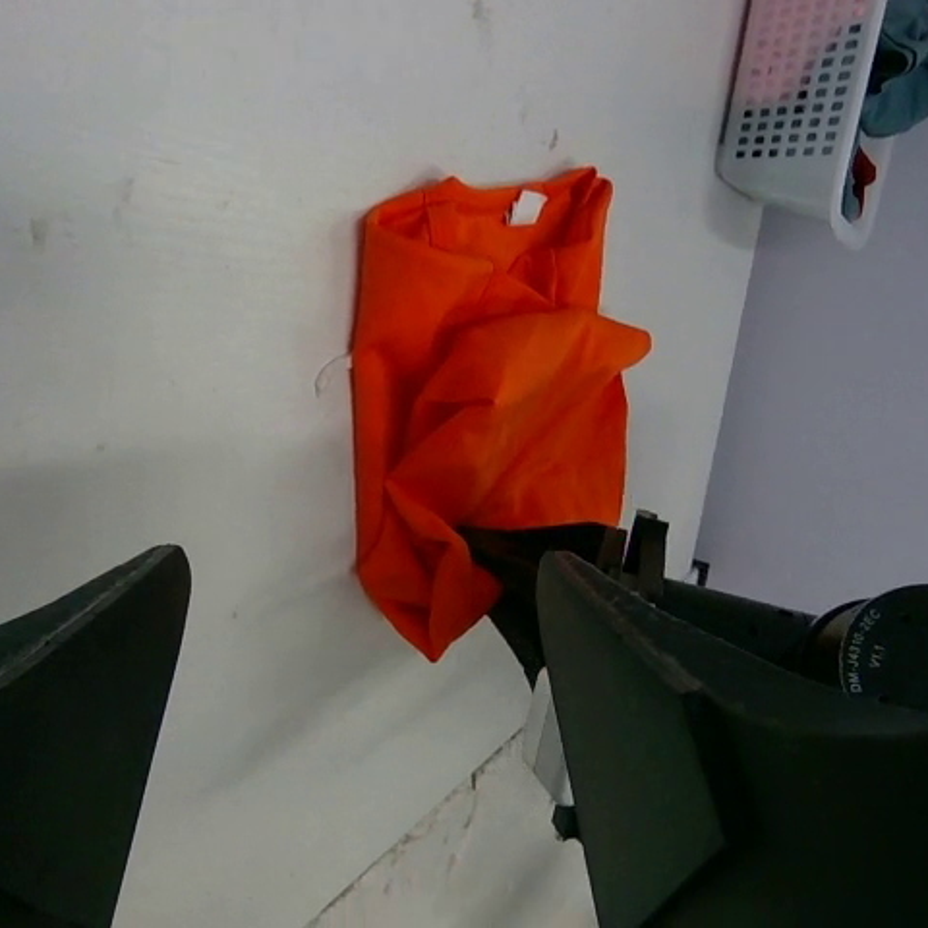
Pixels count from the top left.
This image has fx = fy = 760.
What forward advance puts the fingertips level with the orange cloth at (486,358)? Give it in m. That'd be 0.176 m.
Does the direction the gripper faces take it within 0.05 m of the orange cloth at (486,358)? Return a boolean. False
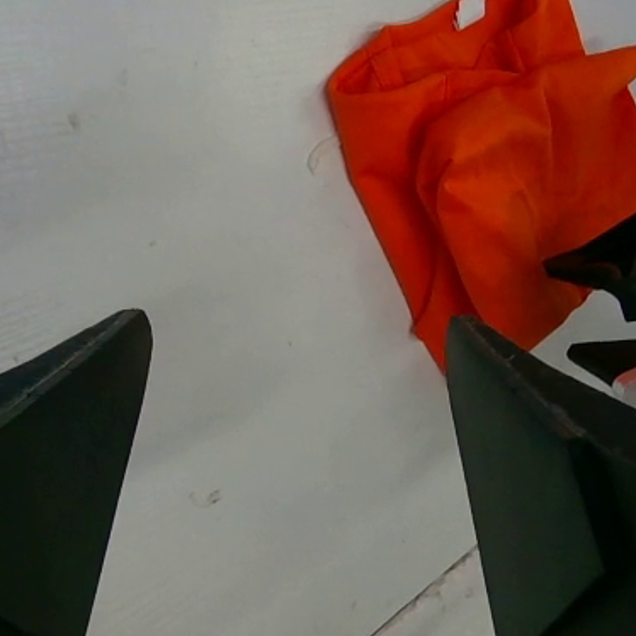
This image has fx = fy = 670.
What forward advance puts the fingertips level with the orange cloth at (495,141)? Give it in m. That'd be 0.210 m.
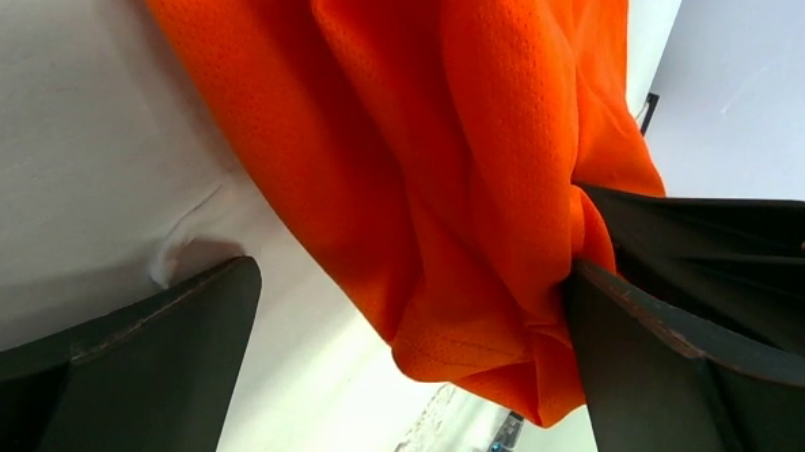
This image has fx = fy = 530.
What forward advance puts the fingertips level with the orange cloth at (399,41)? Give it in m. That'd be 0.011 m.
